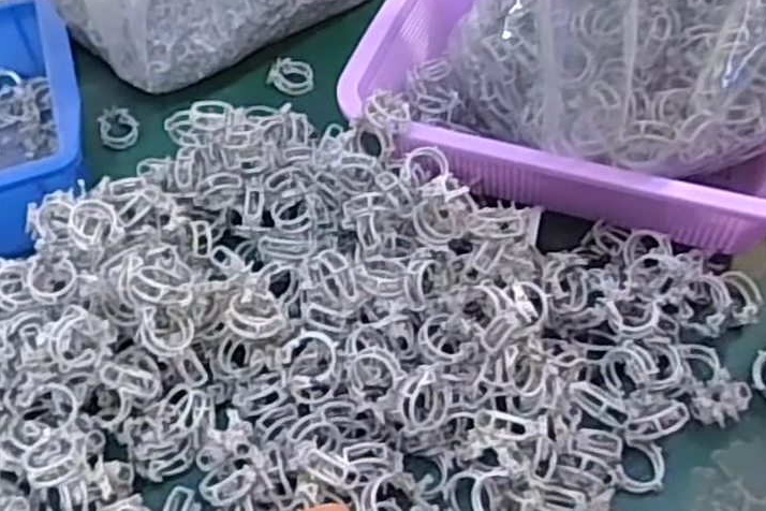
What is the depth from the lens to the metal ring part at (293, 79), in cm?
59.2
